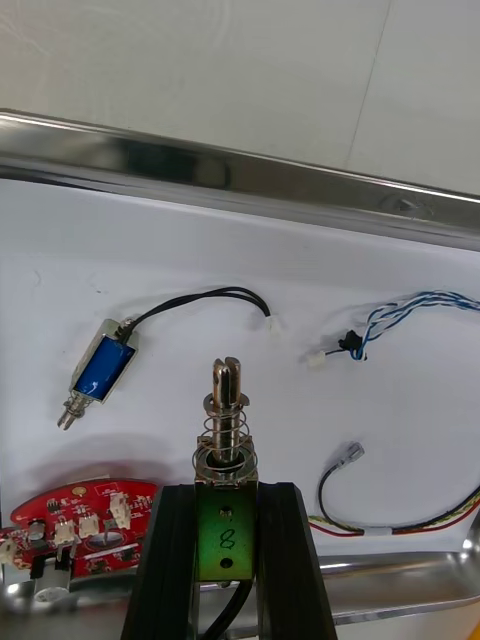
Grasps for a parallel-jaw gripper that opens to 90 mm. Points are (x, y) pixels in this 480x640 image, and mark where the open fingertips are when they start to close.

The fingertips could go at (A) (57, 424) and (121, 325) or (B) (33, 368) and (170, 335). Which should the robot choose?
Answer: B

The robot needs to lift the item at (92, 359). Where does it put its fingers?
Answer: [[69, 296], [148, 404]]

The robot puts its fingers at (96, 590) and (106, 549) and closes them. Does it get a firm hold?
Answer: No

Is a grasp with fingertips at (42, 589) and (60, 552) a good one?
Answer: Yes

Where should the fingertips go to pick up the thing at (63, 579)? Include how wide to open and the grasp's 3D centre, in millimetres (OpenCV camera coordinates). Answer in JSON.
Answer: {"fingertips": [[46, 553], [72, 583]], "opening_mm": 32, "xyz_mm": [-86, 131, 195]}

